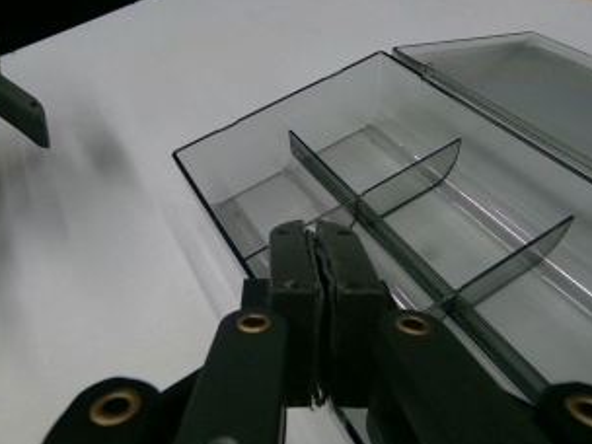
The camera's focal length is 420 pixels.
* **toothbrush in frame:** No
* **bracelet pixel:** Not visible
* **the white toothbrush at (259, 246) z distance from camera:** Not in this picture
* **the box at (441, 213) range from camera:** 208 mm
